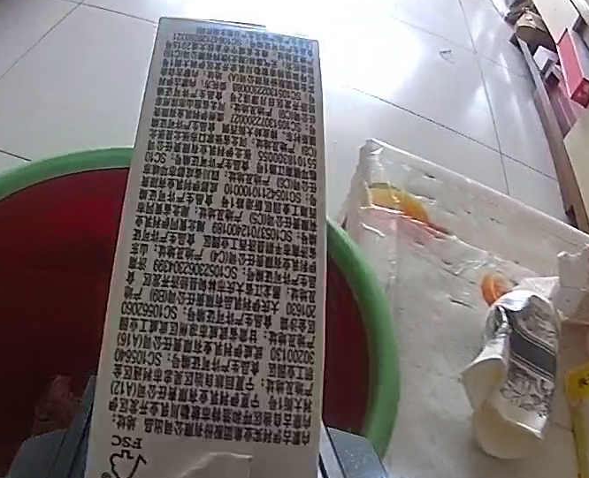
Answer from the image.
Query: Given the spot at (446, 304) and the spot at (379, 41), return the one closer to the camera.
Result: the spot at (446, 304)
Query: From the camera, how far is the spot at (101, 130)? No need to be exact.
Result: 1.0 m
Query: Is the spot at (531, 187) nearer to the camera than the spot at (486, 11), or the other way round?
Result: the spot at (531, 187)
Query: Depth to the spot at (371, 46), please. No need to be exact.
Result: 1.6 m
Query: How far off is the spot at (486, 11) from the spot at (531, 187)? No need to be exact.
Result: 1.3 m
Query: So how far away from us is the spot at (11, 86) in this picture? No need to be exact.
Result: 1.0 m
